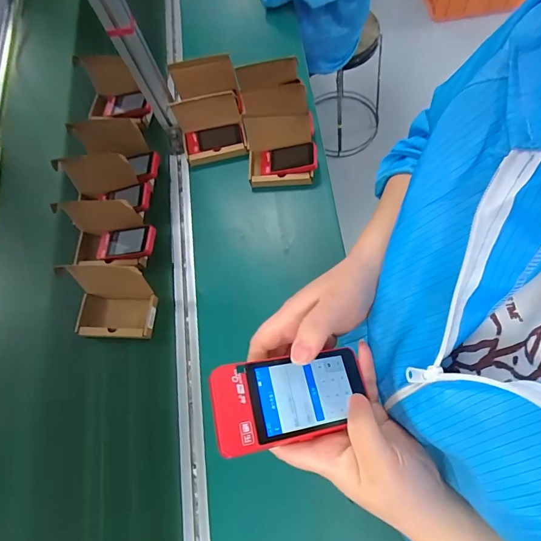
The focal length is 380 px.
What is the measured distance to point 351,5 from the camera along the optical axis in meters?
1.14

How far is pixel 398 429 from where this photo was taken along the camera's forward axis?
29.7cm

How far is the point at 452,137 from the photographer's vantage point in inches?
9.59

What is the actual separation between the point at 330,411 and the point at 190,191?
0.73m

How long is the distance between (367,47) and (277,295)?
1.07 m

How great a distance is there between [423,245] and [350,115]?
1.67 meters

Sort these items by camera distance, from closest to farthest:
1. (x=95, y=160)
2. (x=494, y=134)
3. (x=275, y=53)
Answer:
(x=494, y=134)
(x=95, y=160)
(x=275, y=53)

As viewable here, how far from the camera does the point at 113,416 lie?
876 millimetres

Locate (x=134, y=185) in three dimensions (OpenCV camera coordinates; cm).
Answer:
(-30.1, -19.1, 92.4)

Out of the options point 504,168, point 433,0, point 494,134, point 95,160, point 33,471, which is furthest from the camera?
point 433,0

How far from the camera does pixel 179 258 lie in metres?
0.83

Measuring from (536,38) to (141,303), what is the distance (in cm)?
76.4

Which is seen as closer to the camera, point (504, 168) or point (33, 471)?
point (504, 168)

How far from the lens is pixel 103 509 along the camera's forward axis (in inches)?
32.58

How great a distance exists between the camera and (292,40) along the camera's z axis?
126.3 cm

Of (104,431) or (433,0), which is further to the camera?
(433,0)

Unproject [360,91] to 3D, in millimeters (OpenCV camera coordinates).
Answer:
(413, -809, 1733)

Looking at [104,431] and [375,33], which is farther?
[375,33]

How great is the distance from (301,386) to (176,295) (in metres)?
0.55

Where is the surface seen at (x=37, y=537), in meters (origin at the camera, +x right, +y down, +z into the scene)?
(-0.433, 0.503, 0.768)

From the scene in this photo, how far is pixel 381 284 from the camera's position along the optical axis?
11.85 inches

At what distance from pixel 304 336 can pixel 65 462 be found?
2.575 ft

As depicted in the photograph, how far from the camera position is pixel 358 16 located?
3.926ft
